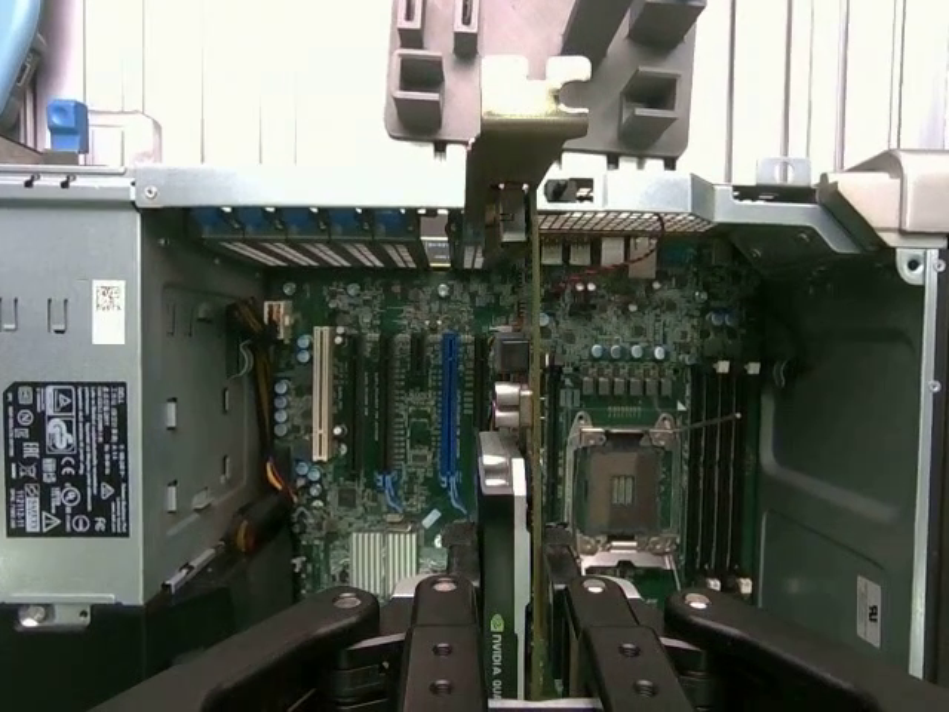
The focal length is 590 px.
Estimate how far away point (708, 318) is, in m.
0.385
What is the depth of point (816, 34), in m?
0.404
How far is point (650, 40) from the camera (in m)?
0.393
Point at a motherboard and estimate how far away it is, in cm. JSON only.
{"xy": [393, 356], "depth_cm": 38.0}
